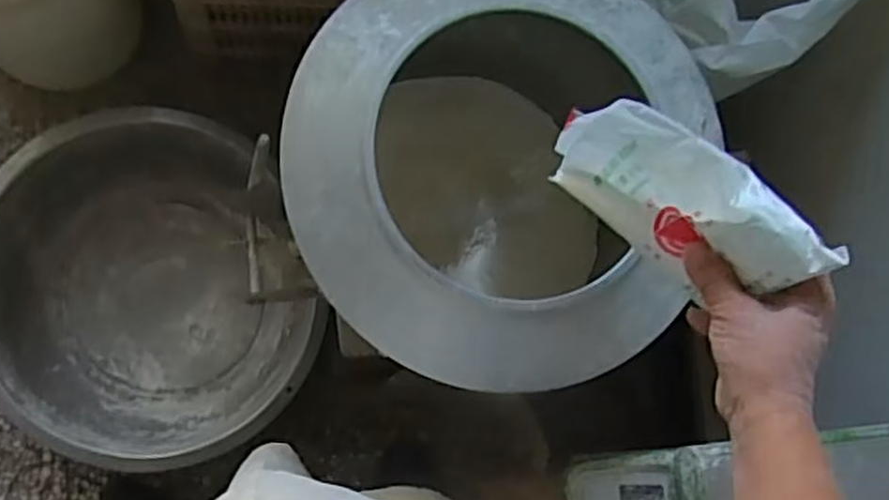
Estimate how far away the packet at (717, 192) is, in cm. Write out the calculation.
Opposite edges: (574, 111), (785, 290)
Actual span ~ 17.4 cm
Span in pixels = sqrt((785 - 574)**2 + (290 - 111)**2) = 277 px
Focal length ~ 750 px
Distance = focal length * actual span / span in pixels = 750 * 17.4 / 277 = 47.1 cm
